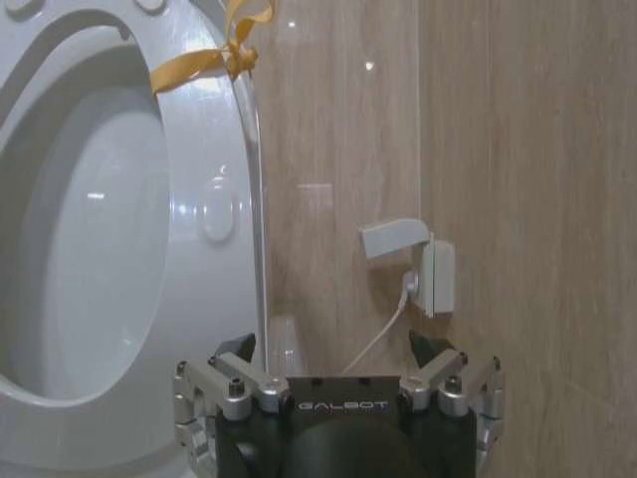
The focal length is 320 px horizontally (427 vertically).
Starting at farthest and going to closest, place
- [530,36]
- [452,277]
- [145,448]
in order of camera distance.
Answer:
[452,277] → [530,36] → [145,448]

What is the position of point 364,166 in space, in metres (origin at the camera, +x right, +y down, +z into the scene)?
(0.086, -0.115, 0.648)

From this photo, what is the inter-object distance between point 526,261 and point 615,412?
14.2 cm

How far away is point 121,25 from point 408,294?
0.53m

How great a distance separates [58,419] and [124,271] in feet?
0.39

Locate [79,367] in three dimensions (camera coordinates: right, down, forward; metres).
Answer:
(-0.259, 0.100, 0.338)

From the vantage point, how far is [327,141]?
2.133ft

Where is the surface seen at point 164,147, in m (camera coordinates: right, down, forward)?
(-0.183, -0.083, 0.371)

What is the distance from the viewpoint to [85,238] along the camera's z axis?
35.7 centimetres

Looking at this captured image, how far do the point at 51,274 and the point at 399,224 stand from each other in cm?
48.0

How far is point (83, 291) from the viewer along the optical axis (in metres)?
0.35

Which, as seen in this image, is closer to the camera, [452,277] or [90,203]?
[90,203]

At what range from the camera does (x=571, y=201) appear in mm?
316

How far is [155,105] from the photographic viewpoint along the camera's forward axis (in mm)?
375

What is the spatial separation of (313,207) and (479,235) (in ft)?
1.01

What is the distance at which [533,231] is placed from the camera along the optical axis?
1.204 ft

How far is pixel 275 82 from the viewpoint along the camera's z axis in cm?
65.2

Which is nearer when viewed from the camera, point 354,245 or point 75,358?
point 75,358

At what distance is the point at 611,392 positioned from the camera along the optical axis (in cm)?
27.4

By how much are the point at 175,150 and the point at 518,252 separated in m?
0.40

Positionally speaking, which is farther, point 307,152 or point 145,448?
point 307,152

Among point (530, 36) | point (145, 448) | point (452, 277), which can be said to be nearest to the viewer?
point (145, 448)

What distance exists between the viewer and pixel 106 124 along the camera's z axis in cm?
37.5
